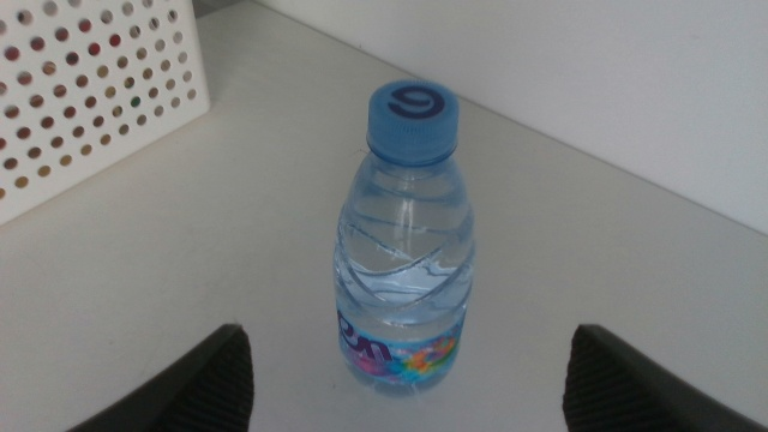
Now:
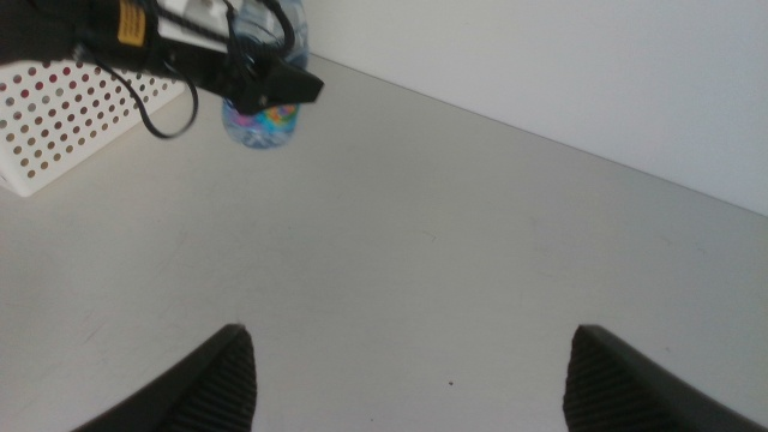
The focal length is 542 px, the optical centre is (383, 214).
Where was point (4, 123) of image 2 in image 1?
out of view
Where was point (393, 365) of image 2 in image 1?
out of view
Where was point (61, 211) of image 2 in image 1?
out of view
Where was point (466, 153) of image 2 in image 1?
[642, 266]
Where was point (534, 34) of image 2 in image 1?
out of view
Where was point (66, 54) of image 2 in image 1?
moved
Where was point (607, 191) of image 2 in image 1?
out of view
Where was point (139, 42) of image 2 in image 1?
moved
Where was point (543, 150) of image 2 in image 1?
out of view
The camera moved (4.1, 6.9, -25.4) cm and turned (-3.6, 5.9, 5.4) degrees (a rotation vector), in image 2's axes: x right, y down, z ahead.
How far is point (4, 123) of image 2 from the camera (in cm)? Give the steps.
Same point in image 1: out of view, so can't triangulate
Depth: about 51.8 cm
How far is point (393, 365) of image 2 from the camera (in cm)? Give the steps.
Same point in image 1: out of view, so can't triangulate
Depth: about 45.4 cm
